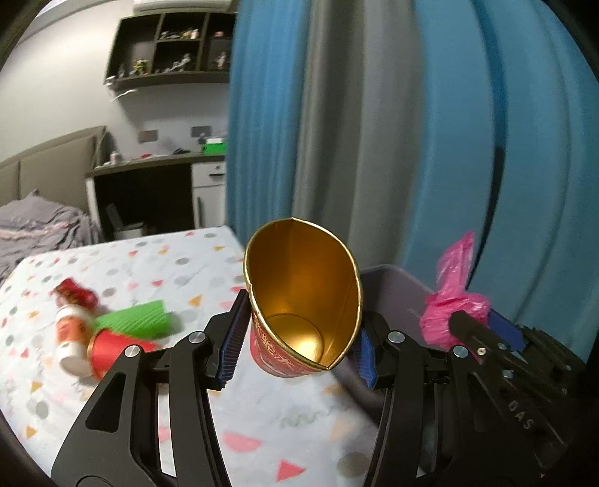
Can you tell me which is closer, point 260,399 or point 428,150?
point 260,399

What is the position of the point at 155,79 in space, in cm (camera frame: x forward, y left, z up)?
(106.5, 98.8, 111.4)

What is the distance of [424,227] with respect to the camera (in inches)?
13.70

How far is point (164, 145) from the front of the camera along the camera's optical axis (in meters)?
1.457

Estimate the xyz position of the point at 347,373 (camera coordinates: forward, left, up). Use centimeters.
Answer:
(20.8, -5.4, -14.2)

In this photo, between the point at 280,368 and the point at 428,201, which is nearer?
the point at 280,368

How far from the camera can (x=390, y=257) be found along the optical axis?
42.3 cm

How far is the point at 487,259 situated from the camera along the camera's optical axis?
0.244 meters

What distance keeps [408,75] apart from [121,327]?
0.584m

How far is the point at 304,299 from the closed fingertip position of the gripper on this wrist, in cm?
1.1

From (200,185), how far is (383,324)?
52.82 inches

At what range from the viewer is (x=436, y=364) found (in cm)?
6.2

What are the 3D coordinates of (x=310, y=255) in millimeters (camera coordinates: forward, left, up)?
(125, -8, -9)

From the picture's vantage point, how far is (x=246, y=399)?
0.196 metres

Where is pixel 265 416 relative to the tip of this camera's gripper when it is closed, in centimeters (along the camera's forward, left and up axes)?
(4.9, 3.2, -14.5)

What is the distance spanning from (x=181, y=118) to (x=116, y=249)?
57.06 inches

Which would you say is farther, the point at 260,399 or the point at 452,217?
the point at 452,217

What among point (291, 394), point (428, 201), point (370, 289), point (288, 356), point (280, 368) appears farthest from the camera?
point (370, 289)

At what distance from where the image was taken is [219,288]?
1.230ft

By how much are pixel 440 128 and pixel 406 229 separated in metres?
0.196

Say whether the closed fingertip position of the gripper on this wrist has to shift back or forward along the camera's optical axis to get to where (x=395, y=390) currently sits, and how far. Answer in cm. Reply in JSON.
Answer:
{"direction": "back", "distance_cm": 7.9}

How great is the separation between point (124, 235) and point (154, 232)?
0.224m

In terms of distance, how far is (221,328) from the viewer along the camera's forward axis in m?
0.083

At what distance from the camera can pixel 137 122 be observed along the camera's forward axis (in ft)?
4.132

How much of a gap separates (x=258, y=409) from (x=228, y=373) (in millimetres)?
172

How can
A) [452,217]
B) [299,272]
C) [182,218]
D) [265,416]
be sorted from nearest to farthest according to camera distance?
[299,272], [265,416], [452,217], [182,218]

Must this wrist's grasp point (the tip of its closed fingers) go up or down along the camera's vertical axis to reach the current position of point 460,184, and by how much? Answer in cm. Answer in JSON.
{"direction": "up", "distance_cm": 11.6}
